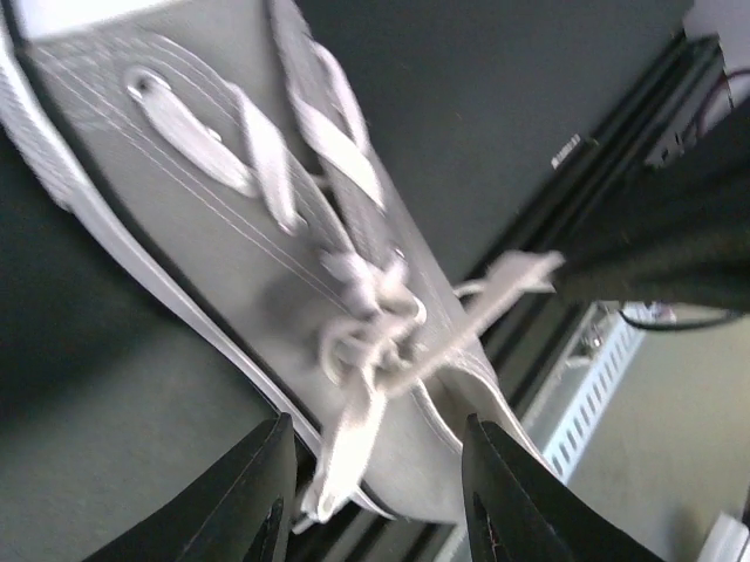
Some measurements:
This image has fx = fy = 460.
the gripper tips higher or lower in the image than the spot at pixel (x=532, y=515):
higher
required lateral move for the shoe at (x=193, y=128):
left
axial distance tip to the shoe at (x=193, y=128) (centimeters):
5
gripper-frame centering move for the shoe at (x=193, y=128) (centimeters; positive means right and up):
-5, 6
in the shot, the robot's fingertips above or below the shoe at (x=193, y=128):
below
